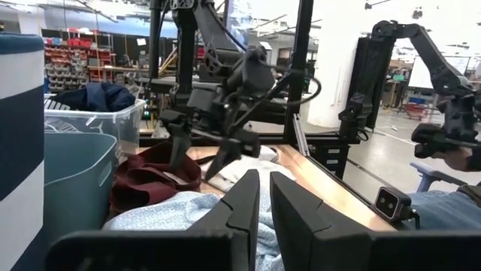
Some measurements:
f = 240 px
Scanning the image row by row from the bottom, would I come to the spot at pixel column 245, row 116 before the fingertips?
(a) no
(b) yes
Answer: a
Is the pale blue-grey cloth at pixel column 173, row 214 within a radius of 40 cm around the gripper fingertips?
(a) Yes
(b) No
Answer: a
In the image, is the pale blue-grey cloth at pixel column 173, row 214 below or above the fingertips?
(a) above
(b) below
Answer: b
